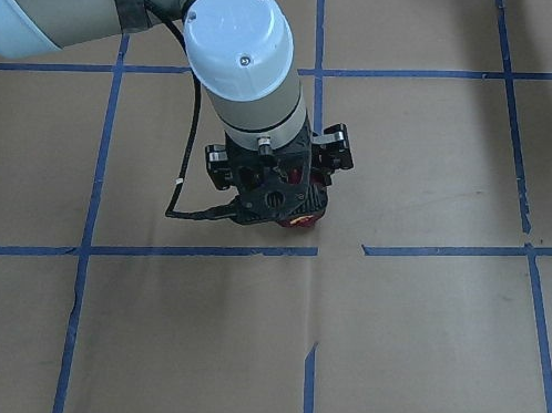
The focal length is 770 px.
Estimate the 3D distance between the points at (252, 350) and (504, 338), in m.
0.264
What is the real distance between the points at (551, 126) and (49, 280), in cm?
59.9
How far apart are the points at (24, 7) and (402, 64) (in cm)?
50.1
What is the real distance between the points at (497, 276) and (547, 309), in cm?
6.3
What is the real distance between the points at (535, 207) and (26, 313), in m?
0.566
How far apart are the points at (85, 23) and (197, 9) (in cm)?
10.5
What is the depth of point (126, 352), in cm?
79.1
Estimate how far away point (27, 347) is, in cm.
79.2
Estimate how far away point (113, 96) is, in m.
0.941
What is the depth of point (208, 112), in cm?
93.9
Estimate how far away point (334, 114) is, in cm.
94.4
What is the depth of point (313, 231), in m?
0.856
